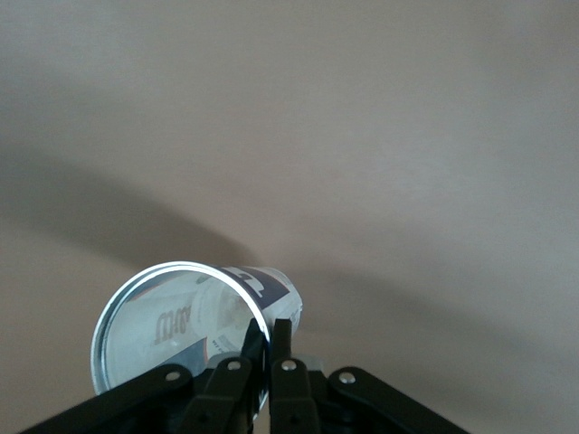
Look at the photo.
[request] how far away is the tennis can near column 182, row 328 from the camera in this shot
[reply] ~20.2 cm
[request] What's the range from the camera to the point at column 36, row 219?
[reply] ~35.7 cm
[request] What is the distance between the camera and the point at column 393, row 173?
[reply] ~39.9 cm
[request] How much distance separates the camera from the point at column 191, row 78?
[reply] ~34.6 cm
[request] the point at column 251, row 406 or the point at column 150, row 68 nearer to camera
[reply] the point at column 251, row 406
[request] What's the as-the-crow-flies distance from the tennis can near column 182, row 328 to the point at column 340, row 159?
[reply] ~25.4 cm
